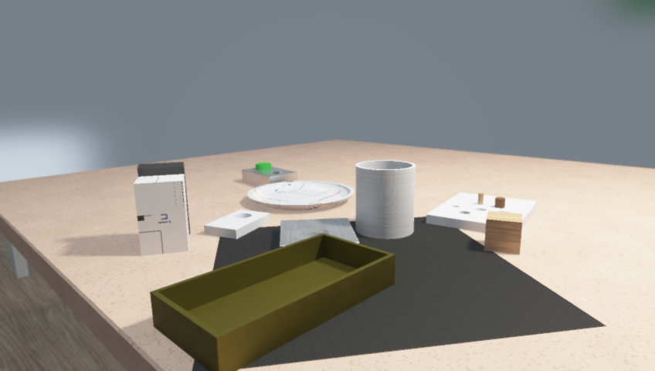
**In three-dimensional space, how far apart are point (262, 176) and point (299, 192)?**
about 0.08 m

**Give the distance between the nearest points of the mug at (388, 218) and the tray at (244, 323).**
about 0.08 m

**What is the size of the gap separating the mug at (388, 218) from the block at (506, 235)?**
about 0.08 m

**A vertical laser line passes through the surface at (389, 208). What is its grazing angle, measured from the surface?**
about 0 degrees

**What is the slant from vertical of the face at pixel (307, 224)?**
about 89 degrees

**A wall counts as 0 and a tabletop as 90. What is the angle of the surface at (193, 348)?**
about 0 degrees

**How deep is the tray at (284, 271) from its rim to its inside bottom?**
about 0.02 m

